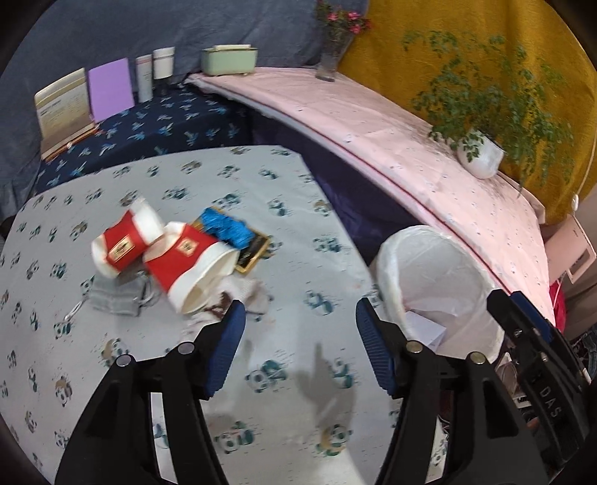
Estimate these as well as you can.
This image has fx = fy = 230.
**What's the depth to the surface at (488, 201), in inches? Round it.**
18 in.

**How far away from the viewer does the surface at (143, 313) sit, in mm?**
187 mm.

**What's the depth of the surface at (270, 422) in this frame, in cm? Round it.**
15 cm.

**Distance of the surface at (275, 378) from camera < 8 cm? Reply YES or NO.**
NO.

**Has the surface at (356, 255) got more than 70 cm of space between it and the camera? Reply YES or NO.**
NO.

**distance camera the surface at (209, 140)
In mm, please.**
623 mm.

